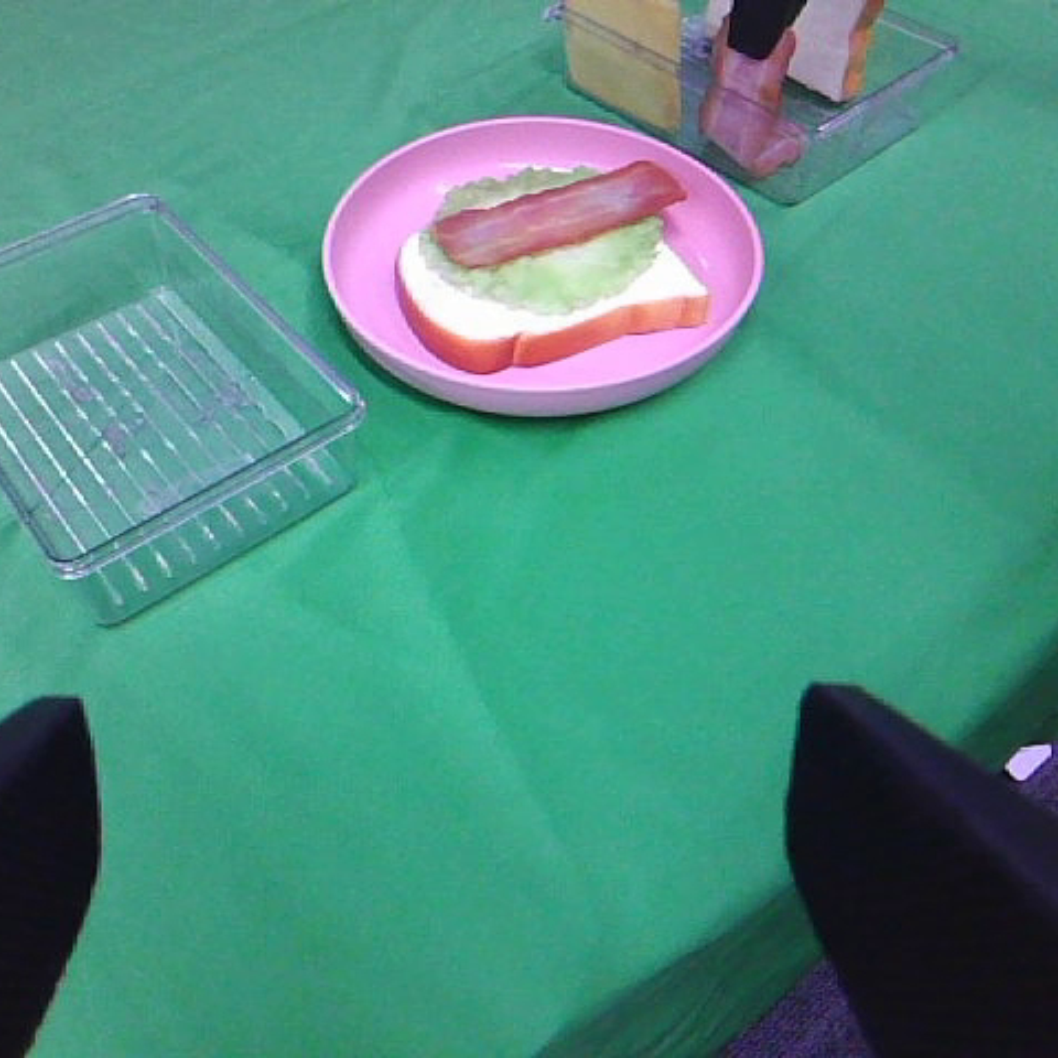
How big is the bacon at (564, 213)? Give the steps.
Real size ≈ 12.6 cm
Opposite edges: (441, 248), (677, 182)
Size in pixels = √((677 - 441)² + (248 - 182)²) = 245 px
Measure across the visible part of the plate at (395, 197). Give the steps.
Real size ≈ 20.8 cm
Opposite edges: (322, 266), (763, 266)
Size in pixels = 763 - 322 = 441 px
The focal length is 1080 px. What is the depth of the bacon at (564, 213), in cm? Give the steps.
Distance = focal length · real size / size in pixels = 1080 · 12.6 / 245 = 55.5 cm
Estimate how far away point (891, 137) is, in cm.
61.7
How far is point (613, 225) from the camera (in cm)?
53.5
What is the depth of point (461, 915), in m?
0.350
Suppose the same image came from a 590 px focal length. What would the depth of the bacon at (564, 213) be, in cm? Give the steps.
Distance = focal length · real size / size in pixels = 590 · 12.6 / 245 = 30.3 cm
